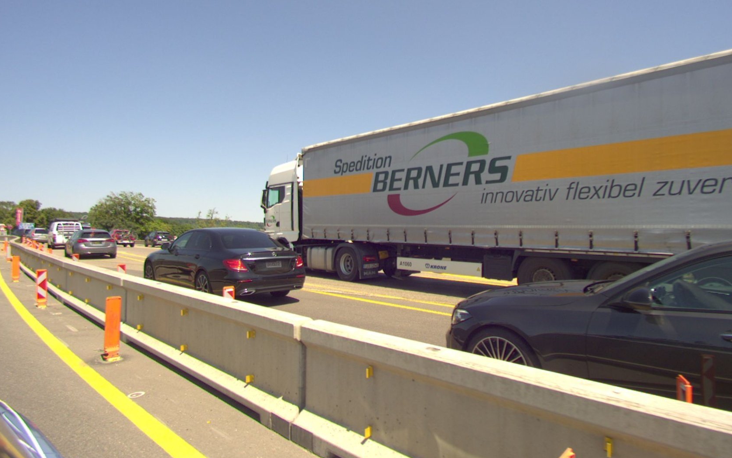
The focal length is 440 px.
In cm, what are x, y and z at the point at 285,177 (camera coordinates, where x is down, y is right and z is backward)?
(-171, -278, -1502)

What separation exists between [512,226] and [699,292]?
554cm

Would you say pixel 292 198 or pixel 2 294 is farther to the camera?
pixel 292 198

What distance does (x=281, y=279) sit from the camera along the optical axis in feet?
26.7

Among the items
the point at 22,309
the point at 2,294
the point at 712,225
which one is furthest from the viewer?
the point at 2,294

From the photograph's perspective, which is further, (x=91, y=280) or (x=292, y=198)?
(x=292, y=198)

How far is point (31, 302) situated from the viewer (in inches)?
357

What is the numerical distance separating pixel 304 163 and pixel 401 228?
5015 mm

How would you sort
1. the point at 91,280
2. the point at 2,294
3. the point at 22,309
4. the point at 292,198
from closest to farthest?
1. the point at 91,280
2. the point at 22,309
3. the point at 2,294
4. the point at 292,198

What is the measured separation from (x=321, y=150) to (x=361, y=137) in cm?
178

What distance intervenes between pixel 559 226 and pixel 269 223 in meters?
10.4

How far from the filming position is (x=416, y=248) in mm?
10593

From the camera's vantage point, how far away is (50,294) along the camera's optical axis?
1008 centimetres

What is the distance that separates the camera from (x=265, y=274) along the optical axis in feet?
26.1

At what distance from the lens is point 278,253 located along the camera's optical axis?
26.6 ft

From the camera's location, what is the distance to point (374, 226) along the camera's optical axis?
11.5m

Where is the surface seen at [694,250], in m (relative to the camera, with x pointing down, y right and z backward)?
(0.15, 2.37, -3.09)

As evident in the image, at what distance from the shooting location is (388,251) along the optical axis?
11797 millimetres

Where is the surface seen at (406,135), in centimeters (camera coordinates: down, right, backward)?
(-225, 101, -1065)

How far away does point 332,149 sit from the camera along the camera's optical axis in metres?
12.7

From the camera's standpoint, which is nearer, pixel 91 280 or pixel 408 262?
pixel 91 280

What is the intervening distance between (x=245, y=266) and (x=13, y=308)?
463 centimetres

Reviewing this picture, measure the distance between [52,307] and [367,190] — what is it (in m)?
7.19
